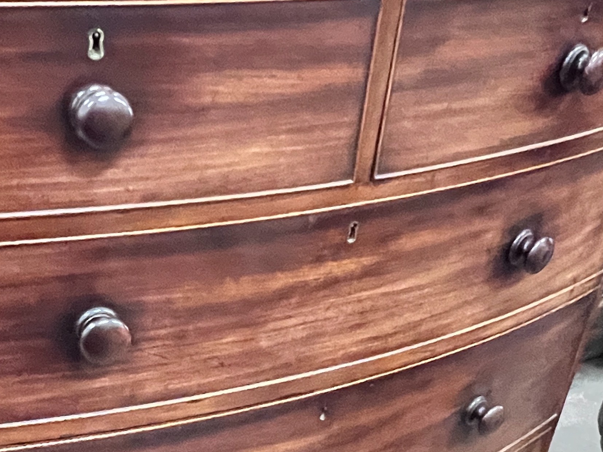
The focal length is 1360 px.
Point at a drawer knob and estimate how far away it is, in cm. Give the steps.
Position in the image: (100, 115)
Edge pixels: (78, 90), (121, 142)
Size in the image = √((121 − 78)² + (142 − 90)²) = 67 px
Real size ≈ 6.0 cm
Distance from the camera = focal length × real size / size in the image = 1360 × 6.0 / 67 = 121.8 cm
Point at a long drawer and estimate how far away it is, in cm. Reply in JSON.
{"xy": [190, 302], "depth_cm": 141.8}
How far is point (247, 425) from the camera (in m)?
1.551
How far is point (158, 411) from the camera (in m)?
1.470
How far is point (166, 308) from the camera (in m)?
1.409
